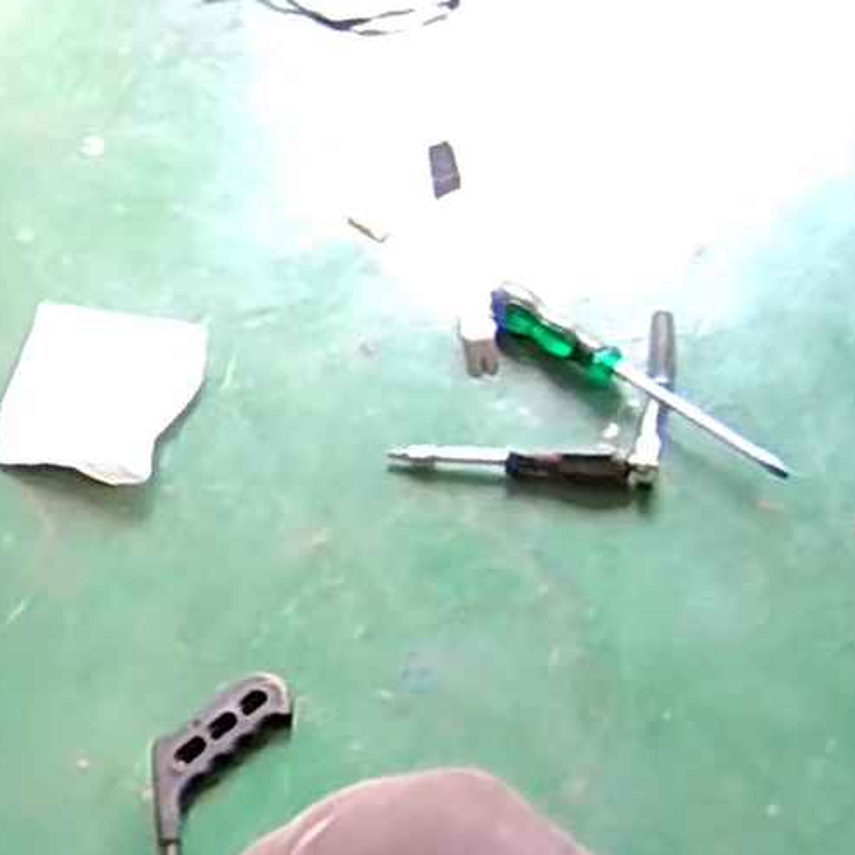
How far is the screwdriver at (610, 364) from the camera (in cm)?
99.6
